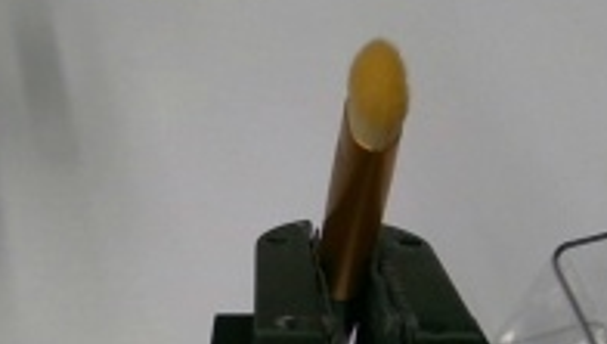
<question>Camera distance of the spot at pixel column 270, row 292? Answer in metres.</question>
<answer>~0.086 m</answer>
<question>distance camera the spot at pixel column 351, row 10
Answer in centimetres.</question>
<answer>~40.7 cm</answer>
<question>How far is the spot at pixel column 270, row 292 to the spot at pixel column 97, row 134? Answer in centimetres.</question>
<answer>~29.7 cm</answer>
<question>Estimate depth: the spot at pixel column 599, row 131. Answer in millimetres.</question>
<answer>~360 mm</answer>
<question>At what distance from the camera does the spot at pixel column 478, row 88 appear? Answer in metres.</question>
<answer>~0.375 m</answer>
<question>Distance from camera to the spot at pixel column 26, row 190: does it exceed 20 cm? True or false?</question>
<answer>true</answer>
